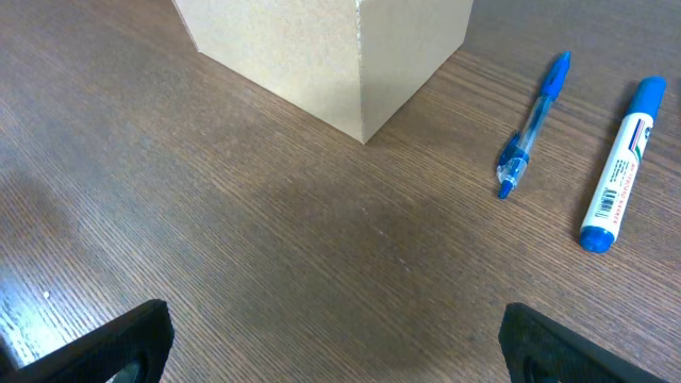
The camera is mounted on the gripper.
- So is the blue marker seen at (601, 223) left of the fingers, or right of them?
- right
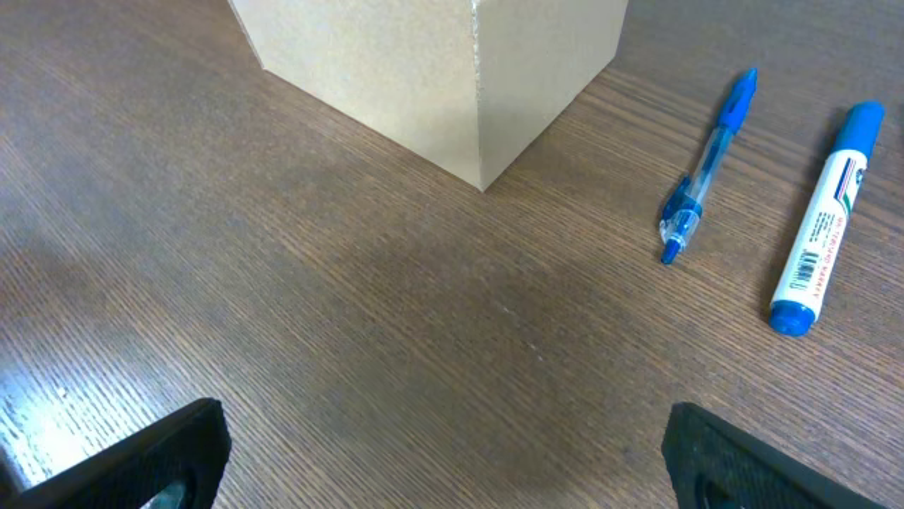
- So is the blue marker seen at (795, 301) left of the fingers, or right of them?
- right
